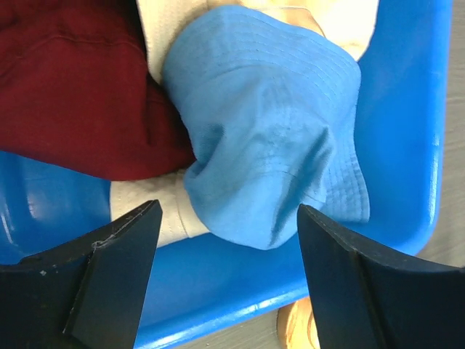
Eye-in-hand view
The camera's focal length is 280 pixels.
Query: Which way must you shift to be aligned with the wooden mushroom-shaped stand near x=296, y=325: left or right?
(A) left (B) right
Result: (B)
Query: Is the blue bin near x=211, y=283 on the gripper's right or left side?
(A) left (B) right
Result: (A)
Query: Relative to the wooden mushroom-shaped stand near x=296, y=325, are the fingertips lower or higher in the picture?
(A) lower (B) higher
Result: (B)
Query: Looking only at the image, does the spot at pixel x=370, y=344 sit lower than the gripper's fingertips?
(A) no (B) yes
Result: (B)
